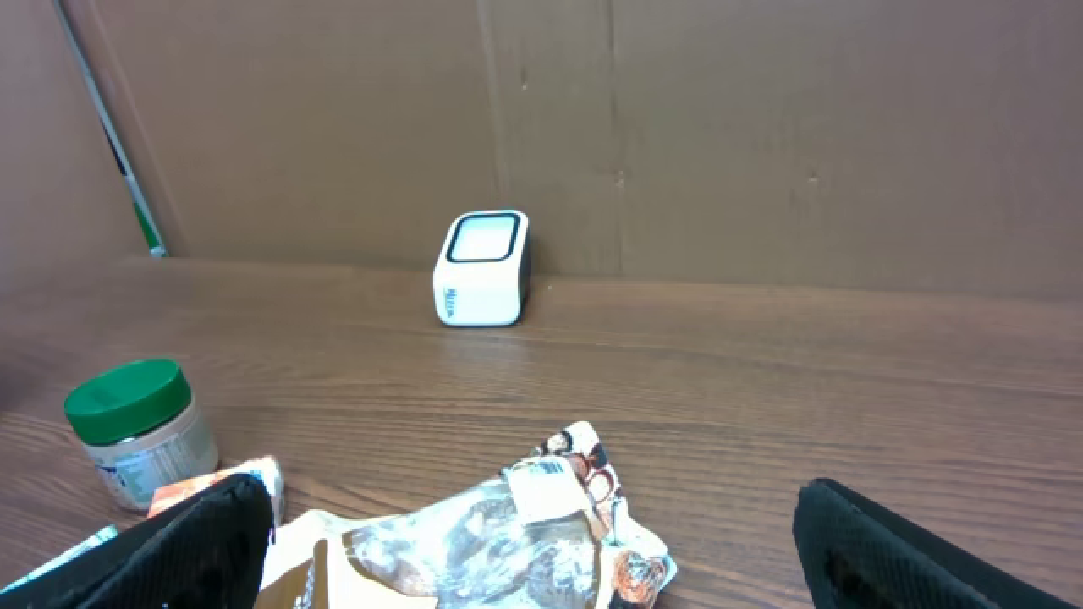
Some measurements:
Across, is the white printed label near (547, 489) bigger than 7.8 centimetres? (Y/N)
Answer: N
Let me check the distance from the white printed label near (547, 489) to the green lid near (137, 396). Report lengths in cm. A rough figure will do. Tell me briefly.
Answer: I get 26 centimetres.
